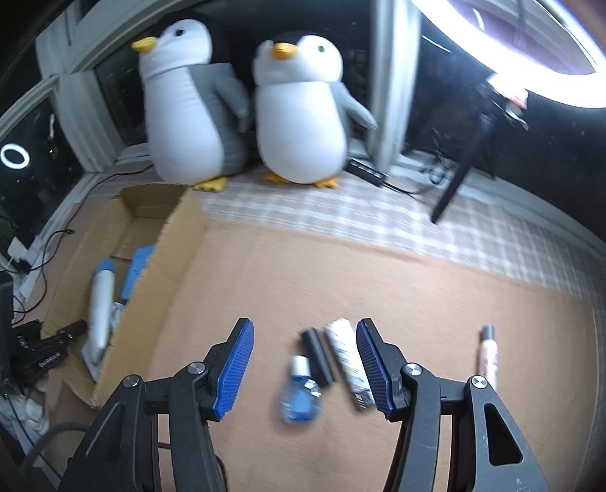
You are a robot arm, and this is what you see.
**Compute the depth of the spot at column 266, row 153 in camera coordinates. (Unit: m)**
0.29

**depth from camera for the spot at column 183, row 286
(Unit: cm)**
24

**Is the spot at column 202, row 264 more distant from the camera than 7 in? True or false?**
True.

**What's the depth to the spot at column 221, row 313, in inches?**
9

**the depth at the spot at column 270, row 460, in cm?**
15

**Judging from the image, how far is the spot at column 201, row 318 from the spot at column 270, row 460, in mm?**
155

